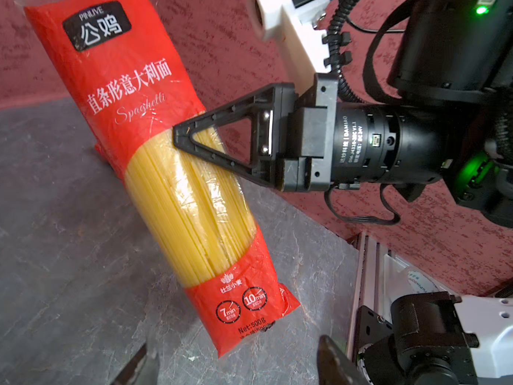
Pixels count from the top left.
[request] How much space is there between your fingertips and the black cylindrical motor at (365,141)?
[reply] Measured from the fingertips, the black cylindrical motor at (365,141) is 15.1 cm away.
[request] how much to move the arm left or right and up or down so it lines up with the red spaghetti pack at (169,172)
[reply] To line the gripper up with the red spaghetti pack at (169,172), it should move 4.8 cm to the left and 2.7 cm up.
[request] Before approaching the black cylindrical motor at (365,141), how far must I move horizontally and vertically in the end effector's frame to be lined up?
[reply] To center the black cylindrical motor at (365,141) on the tool axis, the gripper moves 9.0 cm to the right and 4.9 cm up.
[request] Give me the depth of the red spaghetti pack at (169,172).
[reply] The distance between the lens and the red spaghetti pack at (169,172) is 18.5 cm.
